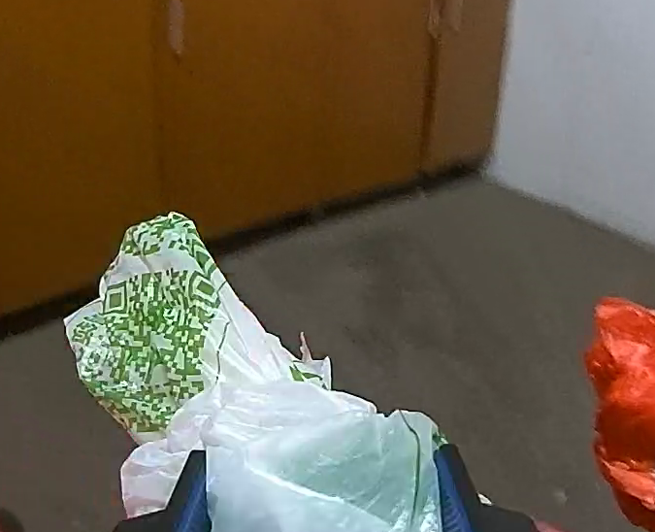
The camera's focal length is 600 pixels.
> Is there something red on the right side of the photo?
Yes, there is.
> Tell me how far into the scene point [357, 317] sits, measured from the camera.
1197 mm
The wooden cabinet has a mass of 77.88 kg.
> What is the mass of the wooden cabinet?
77.88 kg
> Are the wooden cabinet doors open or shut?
The wooden cabinet doors are shut.
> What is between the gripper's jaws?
The gripper has crumpled, pale plastic bag material between its jaws.
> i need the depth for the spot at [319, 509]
102 mm
